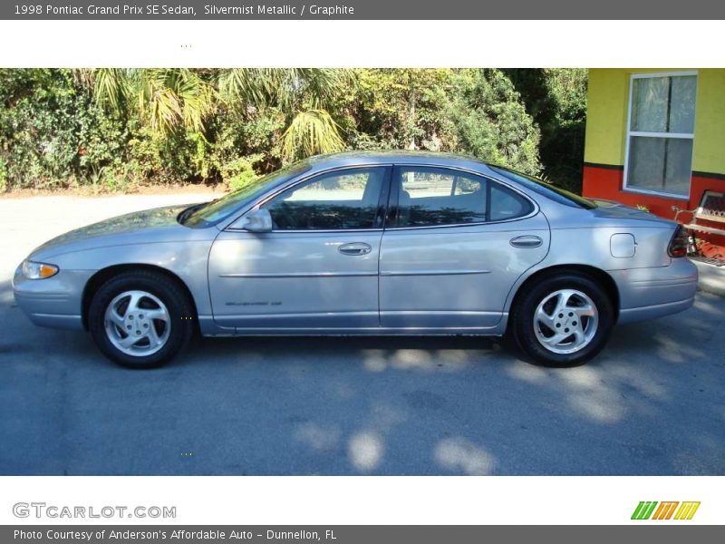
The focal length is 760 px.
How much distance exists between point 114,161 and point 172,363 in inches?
440

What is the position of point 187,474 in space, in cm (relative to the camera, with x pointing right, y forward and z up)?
(-93, 400, -107)

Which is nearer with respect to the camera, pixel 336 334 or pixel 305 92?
pixel 336 334

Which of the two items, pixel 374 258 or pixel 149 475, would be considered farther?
pixel 374 258

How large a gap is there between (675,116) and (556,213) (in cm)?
525

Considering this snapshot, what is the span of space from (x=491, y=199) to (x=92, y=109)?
39.2ft

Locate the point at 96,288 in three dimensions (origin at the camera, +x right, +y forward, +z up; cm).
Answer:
(-191, 543, -12)

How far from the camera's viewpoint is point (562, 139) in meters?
14.5

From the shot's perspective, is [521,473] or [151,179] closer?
[521,473]

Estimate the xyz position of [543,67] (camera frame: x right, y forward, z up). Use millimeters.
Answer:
(3319, 13883, 3751)

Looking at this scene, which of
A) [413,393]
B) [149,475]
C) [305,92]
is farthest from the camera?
[305,92]

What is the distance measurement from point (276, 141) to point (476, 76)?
4.36 meters

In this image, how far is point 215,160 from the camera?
1573cm

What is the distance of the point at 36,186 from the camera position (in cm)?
1559

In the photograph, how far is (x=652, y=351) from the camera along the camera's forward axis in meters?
6.01

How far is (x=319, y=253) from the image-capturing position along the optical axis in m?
5.35

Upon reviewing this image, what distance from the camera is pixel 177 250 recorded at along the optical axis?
5.36m

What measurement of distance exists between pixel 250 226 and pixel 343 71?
10632 millimetres

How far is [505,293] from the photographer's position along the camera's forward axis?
5449 millimetres

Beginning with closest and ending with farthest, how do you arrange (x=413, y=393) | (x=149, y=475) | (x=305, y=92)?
1. (x=149, y=475)
2. (x=413, y=393)
3. (x=305, y=92)

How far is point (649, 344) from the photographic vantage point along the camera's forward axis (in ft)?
20.3

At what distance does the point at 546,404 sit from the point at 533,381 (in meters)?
0.42

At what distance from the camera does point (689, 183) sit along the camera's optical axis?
9.67 m
